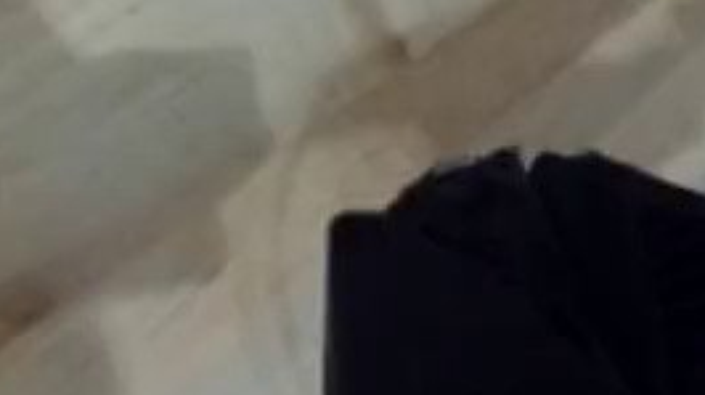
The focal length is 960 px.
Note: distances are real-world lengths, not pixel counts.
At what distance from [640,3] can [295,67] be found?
0.189 m

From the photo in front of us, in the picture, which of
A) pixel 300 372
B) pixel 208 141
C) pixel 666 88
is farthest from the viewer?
pixel 666 88

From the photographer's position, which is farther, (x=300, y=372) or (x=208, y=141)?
(x=300, y=372)

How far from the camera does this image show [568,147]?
0.442 metres

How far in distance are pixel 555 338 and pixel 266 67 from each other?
0.751 feet

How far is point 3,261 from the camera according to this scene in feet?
1.016

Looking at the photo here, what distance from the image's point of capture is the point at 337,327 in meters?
0.146

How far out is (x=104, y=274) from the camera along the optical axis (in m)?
0.329

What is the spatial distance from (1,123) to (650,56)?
0.304 metres

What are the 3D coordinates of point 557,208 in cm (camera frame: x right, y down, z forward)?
(3.5, 0.2, 17.0)

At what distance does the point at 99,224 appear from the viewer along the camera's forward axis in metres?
0.325

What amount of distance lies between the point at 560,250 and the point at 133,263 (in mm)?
205

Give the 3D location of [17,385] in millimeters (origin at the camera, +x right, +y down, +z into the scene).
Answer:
(-110, 61, 318)

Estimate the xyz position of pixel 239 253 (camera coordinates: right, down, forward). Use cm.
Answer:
(-4.2, 2.0, 35.7)

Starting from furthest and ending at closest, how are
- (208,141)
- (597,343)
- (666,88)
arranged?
(666,88) → (208,141) → (597,343)

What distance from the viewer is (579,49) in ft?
1.434

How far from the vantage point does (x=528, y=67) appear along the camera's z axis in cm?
42.2

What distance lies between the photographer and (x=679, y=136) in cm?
48.2

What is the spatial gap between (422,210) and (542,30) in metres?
0.275

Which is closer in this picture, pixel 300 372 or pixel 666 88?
pixel 300 372

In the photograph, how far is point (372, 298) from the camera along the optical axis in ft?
0.489
